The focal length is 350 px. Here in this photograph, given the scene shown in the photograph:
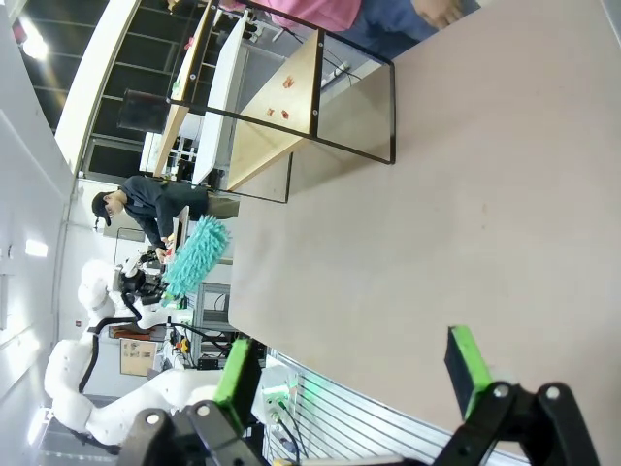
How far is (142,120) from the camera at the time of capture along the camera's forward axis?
646 millimetres

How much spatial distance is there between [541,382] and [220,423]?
34.8cm

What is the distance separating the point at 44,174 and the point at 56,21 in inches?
108.16

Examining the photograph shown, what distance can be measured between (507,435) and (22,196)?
3908 millimetres

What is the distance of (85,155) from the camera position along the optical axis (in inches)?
170.00

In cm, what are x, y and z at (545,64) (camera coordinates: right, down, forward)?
(28.5, -21.3, 31.8)

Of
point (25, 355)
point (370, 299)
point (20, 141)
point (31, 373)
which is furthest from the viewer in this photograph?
point (31, 373)

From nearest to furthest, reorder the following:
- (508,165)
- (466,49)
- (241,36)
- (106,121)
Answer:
(508,165) < (466,49) < (241,36) < (106,121)

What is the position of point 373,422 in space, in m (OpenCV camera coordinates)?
(0.137, 0.408, 0.696)

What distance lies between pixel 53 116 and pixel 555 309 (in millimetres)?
5618

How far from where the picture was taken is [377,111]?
24.08 inches

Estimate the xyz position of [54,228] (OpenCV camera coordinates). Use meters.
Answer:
(-3.552, -0.150, 3.914)

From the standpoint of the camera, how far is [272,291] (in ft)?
2.972

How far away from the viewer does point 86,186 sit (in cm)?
450.1

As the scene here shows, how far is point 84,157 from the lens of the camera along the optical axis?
4.317 metres

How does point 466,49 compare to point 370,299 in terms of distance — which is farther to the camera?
point 370,299

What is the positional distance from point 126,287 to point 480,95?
3.518 feet

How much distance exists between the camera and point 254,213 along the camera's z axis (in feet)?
3.622

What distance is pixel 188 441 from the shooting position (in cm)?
9.6

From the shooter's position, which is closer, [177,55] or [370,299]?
[370,299]

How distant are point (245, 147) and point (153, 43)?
5109 mm

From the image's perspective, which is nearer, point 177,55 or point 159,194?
point 159,194

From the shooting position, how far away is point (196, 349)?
2.277 metres
